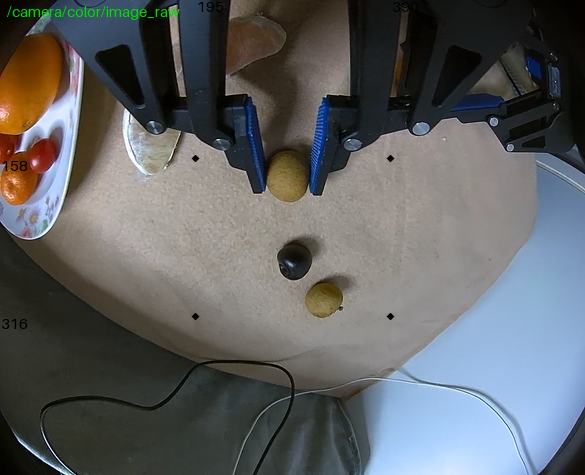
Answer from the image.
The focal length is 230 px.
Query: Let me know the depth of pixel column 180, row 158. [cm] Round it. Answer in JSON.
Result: {"estimate_cm": 11}
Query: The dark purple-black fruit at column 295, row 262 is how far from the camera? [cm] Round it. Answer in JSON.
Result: {"estimate_cm": 14}
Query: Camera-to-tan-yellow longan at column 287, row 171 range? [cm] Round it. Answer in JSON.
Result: {"estimate_cm": 11}
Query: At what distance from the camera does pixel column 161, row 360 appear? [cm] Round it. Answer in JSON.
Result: {"estimate_cm": 19}
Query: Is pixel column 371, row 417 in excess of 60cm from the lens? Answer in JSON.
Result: {"estimate": false}
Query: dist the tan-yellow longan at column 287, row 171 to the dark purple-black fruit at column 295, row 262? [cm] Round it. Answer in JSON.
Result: {"estimate_cm": 6}
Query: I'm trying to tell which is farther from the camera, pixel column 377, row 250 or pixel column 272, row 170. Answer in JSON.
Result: {"estimate": "pixel column 377, row 250"}
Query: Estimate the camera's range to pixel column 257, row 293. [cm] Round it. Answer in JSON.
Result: {"estimate_cm": 17}
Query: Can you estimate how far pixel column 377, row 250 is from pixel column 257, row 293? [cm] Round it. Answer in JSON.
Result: {"estimate_cm": 10}
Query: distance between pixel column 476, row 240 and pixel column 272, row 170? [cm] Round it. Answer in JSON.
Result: {"estimate_cm": 22}
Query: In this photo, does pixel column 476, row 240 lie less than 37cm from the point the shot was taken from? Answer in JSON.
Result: {"estimate": true}
